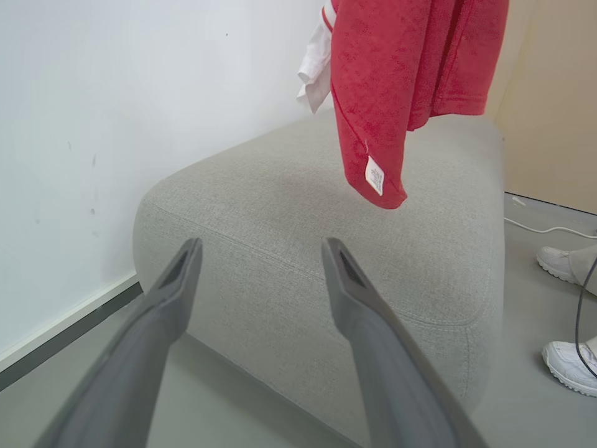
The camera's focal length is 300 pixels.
Operator: For this image, determine the depth of the point at (317, 218). Tell me briefly.
Robot: I'd say 415 mm.
Operator: For this image, determine the depth of the point at (500, 81). Tell me briefly.
Robot: I'd say 1289 mm.
Operator: For this image, determine the depth of the point at (4, 185). Tell me briefly.
Robot: I'd say 389 mm.
Operator: For this image, determine the depth of the point at (528, 235). Tell me briefly.
Robot: I'd say 1191 mm.
Operator: For this image, determine the depth of the point at (405, 172). Tell me briefly.
Robot: I'd say 544 mm.
